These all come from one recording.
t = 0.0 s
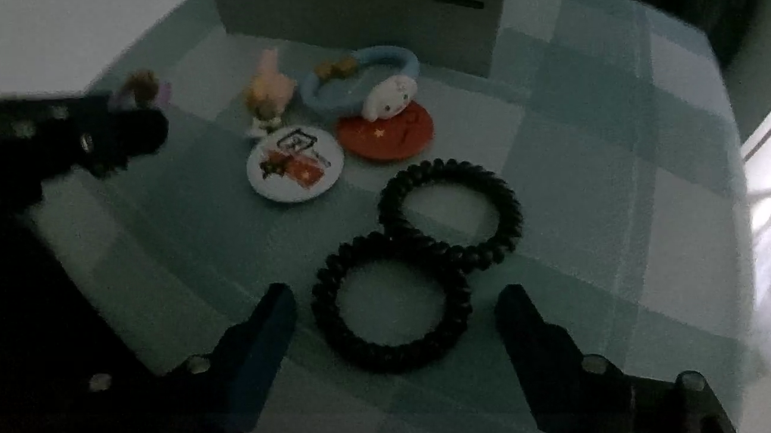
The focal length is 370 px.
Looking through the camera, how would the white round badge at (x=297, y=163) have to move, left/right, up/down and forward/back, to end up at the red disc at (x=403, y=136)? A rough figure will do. Right by 4 cm, then up by 1 cm, then forward by 1 cm.
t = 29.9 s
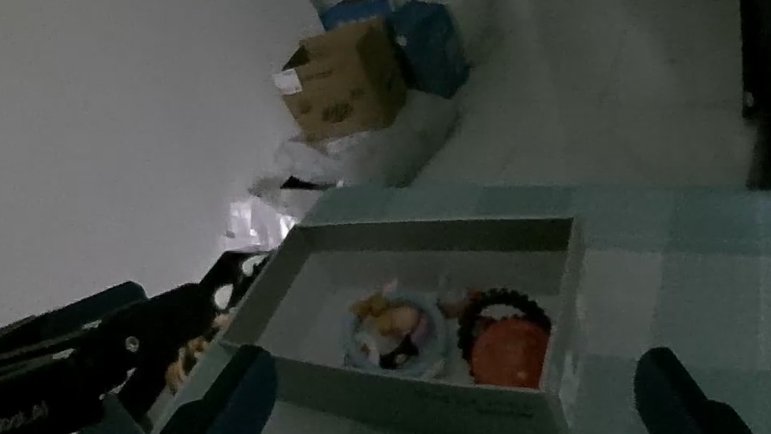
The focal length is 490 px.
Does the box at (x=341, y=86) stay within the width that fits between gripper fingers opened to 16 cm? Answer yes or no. No.
